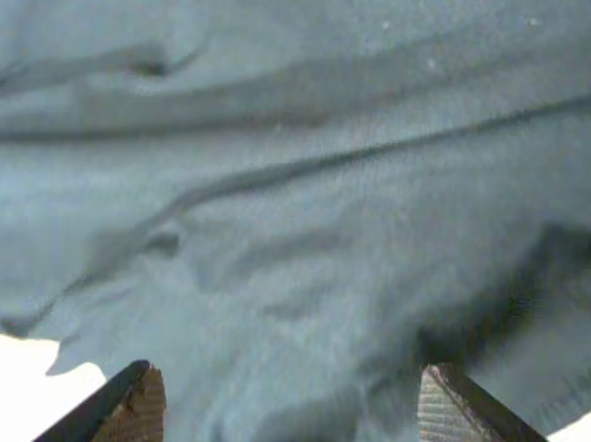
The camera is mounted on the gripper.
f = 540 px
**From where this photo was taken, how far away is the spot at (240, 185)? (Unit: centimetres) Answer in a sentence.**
The distance between the lens and the spot at (240, 185) is 23.2 cm.

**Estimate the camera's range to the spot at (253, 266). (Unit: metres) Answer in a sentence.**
The z-distance from the camera to the spot at (253, 266) is 0.243 m.

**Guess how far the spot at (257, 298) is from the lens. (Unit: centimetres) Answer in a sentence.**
The camera sees the spot at (257, 298) at a depth of 24.9 cm.

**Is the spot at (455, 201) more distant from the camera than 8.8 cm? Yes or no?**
Yes

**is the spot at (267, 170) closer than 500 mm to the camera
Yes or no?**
Yes

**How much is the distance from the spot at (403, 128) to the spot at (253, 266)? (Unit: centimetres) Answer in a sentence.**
As the crow flies, the spot at (403, 128) to the spot at (253, 266) is 9.4 cm.

